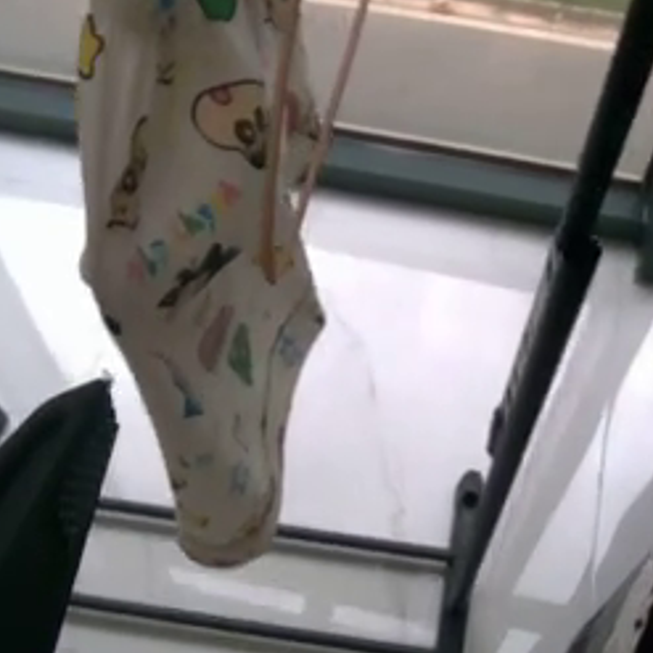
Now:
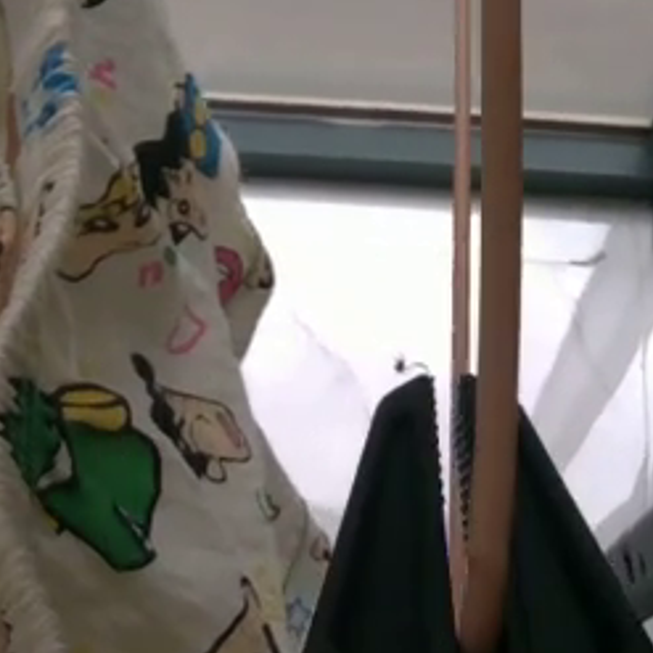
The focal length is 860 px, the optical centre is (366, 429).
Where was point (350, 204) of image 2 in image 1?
[380, 216]
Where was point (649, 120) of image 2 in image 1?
[639, 175]
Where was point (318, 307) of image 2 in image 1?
[341, 292]
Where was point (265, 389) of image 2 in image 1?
hidden
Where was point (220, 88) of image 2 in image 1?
hidden
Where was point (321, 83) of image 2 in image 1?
[369, 114]
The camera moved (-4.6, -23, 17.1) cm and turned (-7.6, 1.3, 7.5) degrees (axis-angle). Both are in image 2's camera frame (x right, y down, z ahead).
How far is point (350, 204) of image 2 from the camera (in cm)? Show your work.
Same point in image 1: (380, 216)
Lens distortion: small
Without the rotation = (380, 216) rotated by (7.6, -1.3, -7.5) degrees = (324, 92)
Parallax in y = 92 − 204 = -112 px
Pixels from centre = 92 − 429 = -337 px
Depth = (focal length × move down − pixels from centre × move ahead) / parallax = (860 × (-23) − (-337) × 17.1) / (-112) = (-19780 − (-5762.7)) / (-112) = -14017.3 / (-112) = 125.2 cm
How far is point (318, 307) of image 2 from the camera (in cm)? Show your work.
Same point in image 1: (341, 292)
Lens distortion: small
Without the rotation = (341, 292) rotated by (7.6, -1.3, -7.5) degrees = (295, 178)
Parallax in y = 178 − 307 = -129 px
Pixels from centre = 178 − 429 = -251 px
Depth = (focal length × move down − pixels from centre × move ahead) / parallax = (860 × (-23) − (-251) × 17.1) / (-129) = (-19780 − (-4292.1)) / (-129) = -15487.9 / (-129) = 120.1 cm
